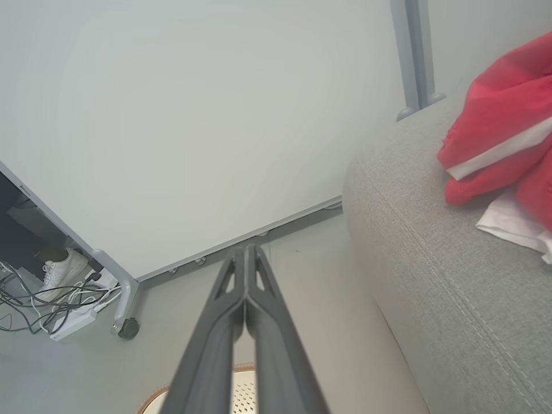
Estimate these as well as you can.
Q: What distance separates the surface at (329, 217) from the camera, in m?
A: 0.918 meters.
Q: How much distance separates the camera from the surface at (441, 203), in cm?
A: 30.1 centimeters.
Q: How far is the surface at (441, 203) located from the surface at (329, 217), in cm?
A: 61.9 centimeters.
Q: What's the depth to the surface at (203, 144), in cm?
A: 70.9 centimeters.
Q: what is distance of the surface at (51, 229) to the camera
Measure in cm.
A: 129.1 centimeters.
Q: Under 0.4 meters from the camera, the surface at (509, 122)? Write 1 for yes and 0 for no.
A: 1
